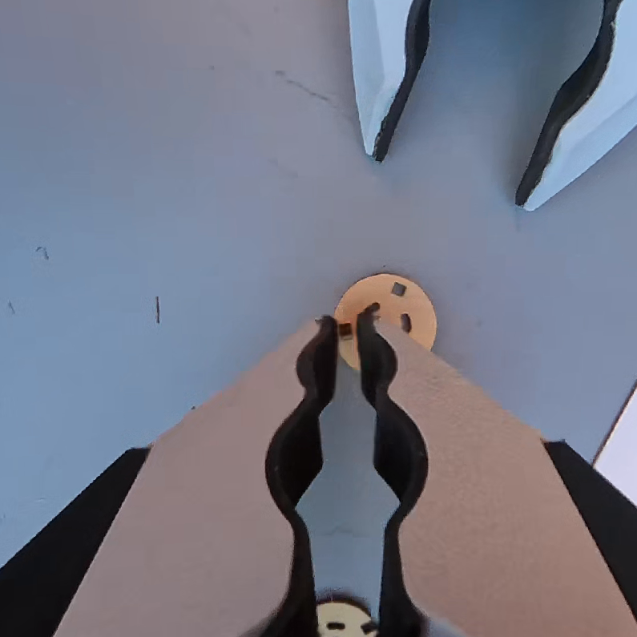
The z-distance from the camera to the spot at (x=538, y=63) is 6.2 inches.
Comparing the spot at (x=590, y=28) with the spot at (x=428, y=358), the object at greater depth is the spot at (x=590, y=28).
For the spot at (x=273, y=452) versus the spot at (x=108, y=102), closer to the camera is the spot at (x=273, y=452).
